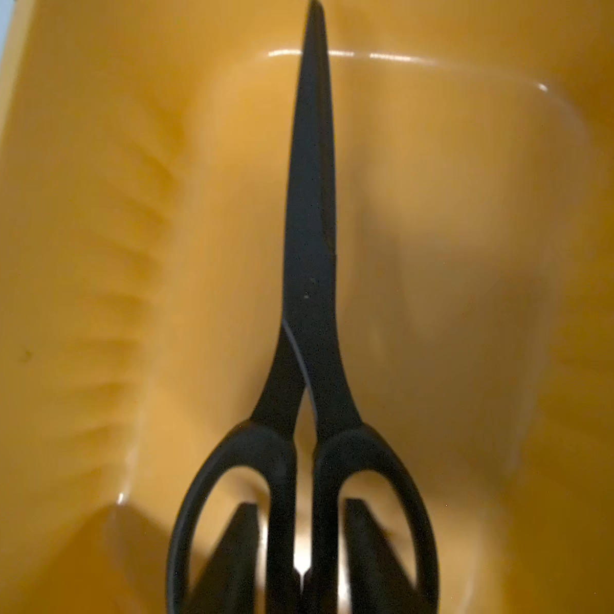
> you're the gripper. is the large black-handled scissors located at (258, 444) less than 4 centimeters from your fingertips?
yes
